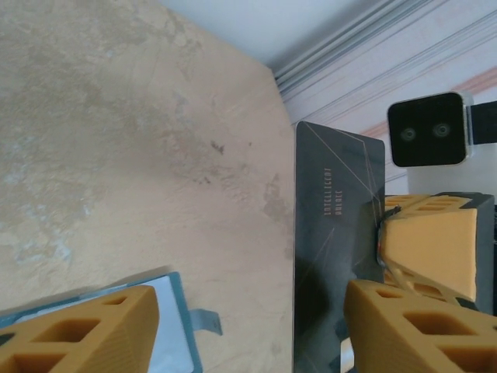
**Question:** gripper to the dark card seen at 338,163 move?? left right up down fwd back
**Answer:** Right by 3 cm; up by 3 cm; forward by 2 cm.

